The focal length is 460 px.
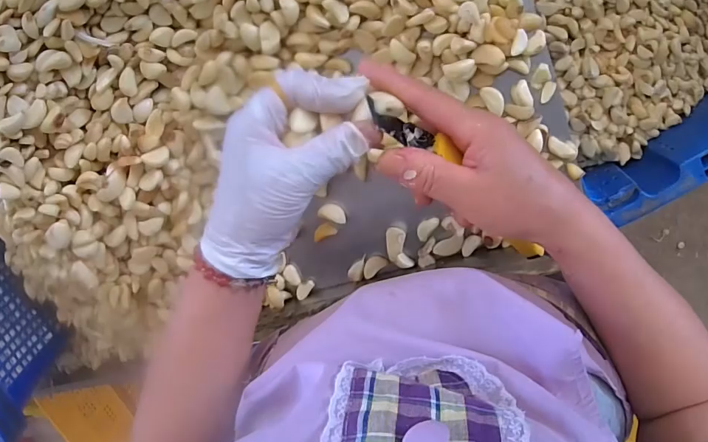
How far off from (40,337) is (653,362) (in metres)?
0.57

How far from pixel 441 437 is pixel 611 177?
41.7 cm

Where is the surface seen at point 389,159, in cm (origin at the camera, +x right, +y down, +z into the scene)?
(1.9, -3.4, 24.8)

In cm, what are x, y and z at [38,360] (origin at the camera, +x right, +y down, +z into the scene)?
(-34.9, 13.5, 39.2)

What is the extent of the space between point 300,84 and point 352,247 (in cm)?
21.6

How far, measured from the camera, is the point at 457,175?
24.3 cm

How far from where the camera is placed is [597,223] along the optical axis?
244 millimetres

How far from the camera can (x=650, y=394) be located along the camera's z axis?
25.4cm

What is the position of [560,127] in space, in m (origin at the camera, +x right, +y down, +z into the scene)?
(0.173, -0.084, 0.354)

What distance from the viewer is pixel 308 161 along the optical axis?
244 mm

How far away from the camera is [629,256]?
0.24 meters

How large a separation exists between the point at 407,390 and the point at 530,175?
0.436ft

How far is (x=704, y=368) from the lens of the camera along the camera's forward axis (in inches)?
9.19

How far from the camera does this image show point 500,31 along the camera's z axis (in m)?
0.32

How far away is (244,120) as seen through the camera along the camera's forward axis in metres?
0.25

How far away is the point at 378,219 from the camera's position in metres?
0.43

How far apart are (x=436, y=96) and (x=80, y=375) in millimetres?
574
